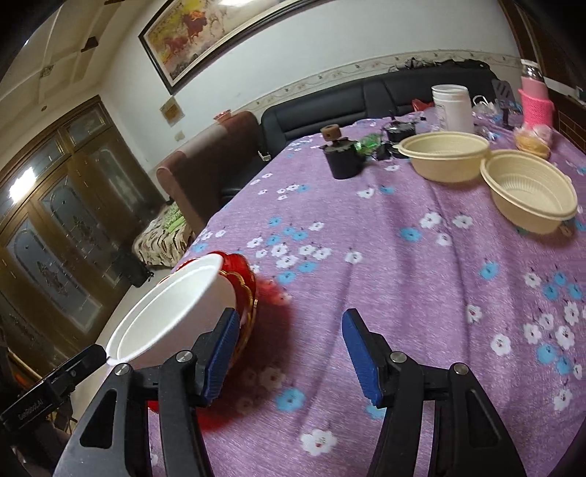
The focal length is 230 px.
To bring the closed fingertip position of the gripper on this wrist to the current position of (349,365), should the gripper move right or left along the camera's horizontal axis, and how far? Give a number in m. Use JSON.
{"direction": "right", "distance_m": 0.045}

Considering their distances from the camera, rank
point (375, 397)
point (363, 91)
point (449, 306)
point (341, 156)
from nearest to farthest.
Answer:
1. point (375, 397)
2. point (449, 306)
3. point (341, 156)
4. point (363, 91)

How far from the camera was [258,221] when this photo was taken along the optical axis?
0.38 meters

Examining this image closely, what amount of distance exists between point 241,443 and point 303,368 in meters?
0.09

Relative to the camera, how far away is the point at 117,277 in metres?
2.33

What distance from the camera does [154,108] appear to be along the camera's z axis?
186.1cm

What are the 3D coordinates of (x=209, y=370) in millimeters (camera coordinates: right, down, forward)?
(-29, 43, 70)

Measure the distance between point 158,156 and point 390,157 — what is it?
3079mm

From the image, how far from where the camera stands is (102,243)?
216.1cm

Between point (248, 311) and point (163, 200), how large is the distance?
346.1 cm

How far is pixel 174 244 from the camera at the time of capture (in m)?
1.66

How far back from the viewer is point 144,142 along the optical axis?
7.679 ft

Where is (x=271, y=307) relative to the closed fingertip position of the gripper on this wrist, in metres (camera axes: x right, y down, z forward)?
(-0.019, 0.020, 0.102)

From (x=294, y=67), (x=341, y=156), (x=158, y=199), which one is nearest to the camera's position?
(x=341, y=156)

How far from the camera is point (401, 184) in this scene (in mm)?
282

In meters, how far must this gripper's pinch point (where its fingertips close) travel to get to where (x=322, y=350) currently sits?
0.07

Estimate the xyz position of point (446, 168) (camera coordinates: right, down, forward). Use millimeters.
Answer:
(193, -103, 212)

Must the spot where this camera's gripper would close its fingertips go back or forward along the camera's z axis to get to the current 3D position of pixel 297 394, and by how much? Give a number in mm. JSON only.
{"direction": "forward", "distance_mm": 22}

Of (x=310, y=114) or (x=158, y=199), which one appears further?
(x=158, y=199)

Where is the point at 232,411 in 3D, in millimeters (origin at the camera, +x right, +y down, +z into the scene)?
(-50, 137, 156)

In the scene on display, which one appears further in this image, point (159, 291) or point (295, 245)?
point (295, 245)

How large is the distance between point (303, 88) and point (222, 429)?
6.120 ft

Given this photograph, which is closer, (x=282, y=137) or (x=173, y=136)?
(x=282, y=137)

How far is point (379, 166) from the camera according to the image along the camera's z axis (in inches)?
13.69

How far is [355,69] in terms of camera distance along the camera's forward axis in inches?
44.11

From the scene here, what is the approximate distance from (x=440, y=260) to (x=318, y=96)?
149.4 centimetres

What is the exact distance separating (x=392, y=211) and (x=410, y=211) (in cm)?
2.2
